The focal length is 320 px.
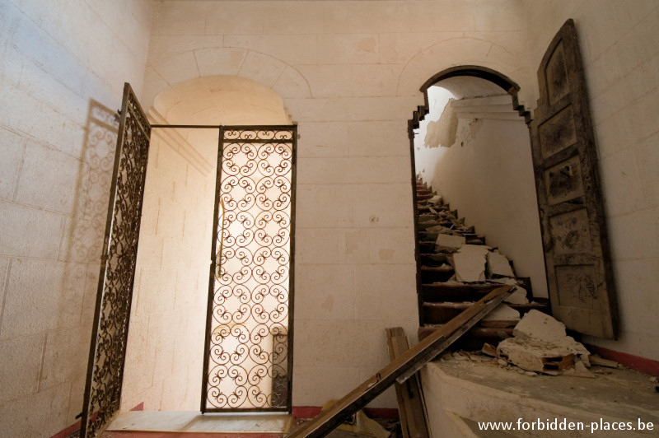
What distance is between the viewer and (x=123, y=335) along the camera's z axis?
2869mm

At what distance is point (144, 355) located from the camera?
334 cm

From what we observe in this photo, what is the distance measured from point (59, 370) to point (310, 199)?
220cm

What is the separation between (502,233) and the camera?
405 cm

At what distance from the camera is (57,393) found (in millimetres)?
2188

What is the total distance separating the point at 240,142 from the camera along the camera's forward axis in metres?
3.26

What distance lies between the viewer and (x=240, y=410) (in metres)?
2.73

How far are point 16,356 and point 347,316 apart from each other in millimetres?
2179

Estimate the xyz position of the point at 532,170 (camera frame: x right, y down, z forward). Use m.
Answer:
(2.16, -0.51, 3.45)

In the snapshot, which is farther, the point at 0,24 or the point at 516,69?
the point at 516,69

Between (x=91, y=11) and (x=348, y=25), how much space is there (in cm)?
226

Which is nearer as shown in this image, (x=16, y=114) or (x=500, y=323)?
(x=16, y=114)

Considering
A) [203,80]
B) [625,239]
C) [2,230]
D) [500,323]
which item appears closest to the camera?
[2,230]

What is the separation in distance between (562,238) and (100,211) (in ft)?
12.4

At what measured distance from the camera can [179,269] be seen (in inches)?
159

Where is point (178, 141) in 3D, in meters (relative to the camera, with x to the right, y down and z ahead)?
(-1.77, -0.91, 3.81)

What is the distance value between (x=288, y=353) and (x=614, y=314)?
2409mm

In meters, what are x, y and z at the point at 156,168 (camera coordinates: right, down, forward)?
(-1.86, -0.54, 3.47)

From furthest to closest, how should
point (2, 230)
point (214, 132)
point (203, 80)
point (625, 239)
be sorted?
point (214, 132)
point (203, 80)
point (625, 239)
point (2, 230)

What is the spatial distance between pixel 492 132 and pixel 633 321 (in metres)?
2.86

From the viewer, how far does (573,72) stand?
2.51 metres

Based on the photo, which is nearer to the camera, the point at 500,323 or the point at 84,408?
the point at 84,408

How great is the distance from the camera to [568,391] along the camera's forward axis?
178 cm
